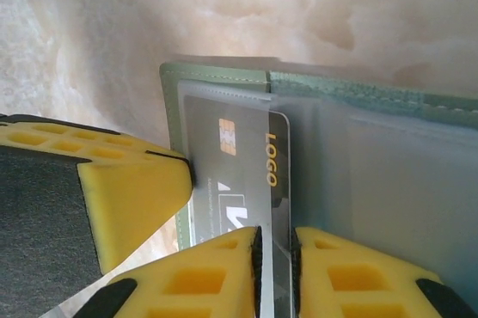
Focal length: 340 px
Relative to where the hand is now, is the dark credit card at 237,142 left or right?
left
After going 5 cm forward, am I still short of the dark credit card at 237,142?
no
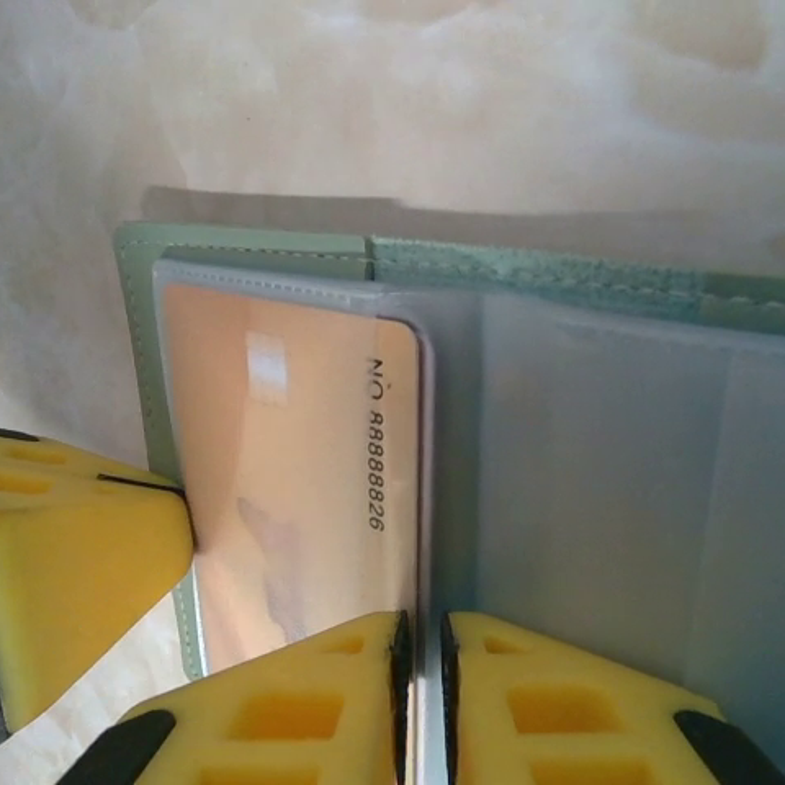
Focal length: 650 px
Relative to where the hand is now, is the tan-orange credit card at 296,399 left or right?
left
